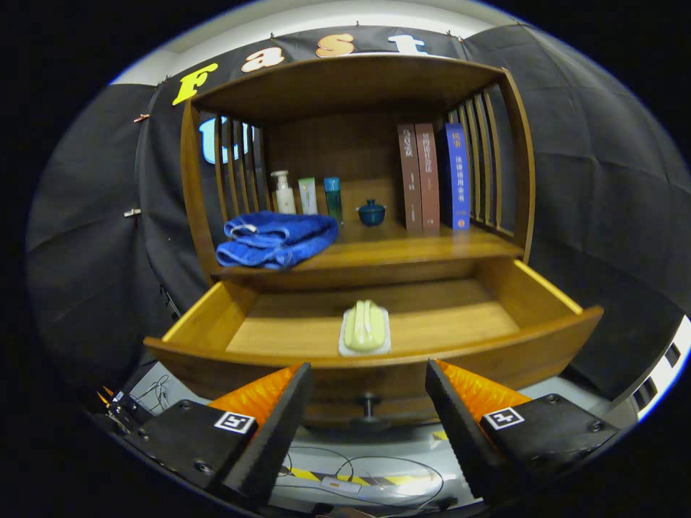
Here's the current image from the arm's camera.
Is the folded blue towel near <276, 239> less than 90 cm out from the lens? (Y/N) Y
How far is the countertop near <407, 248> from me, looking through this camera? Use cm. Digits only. 37.8
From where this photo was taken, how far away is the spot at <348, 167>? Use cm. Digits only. 61.3
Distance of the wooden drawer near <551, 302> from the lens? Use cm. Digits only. 20.7
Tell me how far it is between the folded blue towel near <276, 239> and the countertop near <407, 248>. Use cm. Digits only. 21.6
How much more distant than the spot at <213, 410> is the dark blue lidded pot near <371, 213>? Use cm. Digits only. 46.6
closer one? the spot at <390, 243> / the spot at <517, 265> spot at <517, 265>
